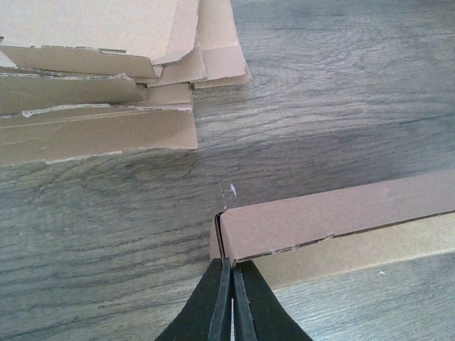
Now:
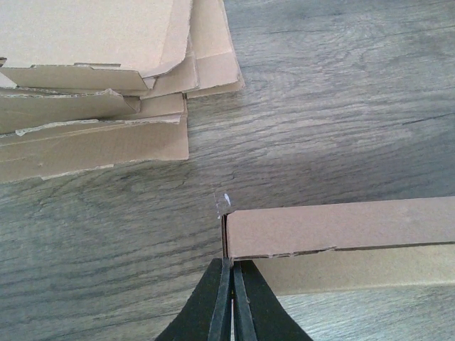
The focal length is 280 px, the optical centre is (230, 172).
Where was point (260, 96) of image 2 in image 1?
[265, 90]
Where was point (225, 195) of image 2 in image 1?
[231, 185]
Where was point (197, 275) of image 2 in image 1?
[204, 264]
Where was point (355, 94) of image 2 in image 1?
[356, 93]
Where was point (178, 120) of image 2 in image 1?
[190, 108]
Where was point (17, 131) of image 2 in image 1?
[24, 112]
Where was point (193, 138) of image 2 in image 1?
[199, 129]
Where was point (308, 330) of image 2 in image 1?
[311, 317]
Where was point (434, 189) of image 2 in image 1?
hidden
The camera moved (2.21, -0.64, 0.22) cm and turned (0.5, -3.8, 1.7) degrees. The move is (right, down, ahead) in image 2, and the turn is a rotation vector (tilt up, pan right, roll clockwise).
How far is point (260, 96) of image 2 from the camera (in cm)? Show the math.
Match in image 1: (265, 90)
Lens distortion: small
Corrected for the turn = (265, 90) rotated by (-0.5, 3.8, -1.7) degrees = (281, 91)
Disparity in x = 281 - 260 = 21 px
Pixels from centre = 281 - 230 = 51 px
Depth = (focal length * move right - pixels from centre * move ahead) / disparity = (280 * 2.21 - 51 * 0.22) / 21 = (618.8 - 11.22) / 21 = 607.58 / 21 = 28.9 cm
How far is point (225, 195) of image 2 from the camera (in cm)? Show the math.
Match in image 1: (231, 185)
Lens distortion: small
Corrected for the turn = (231, 185) rotated by (-0.5, 3.8, -1.7) degrees = (250, 187)
Disparity in x = 250 - 225 = 25 px
Pixels from centre = 250 - 230 = 20 px
Depth = (focal length * move right - pixels from centre * move ahead) / disparity = (280 * 2.21 - 20 * 0.22) / 25 = (618.8 - 4.4) / 25 = 614.4 / 25 = 24.6 cm
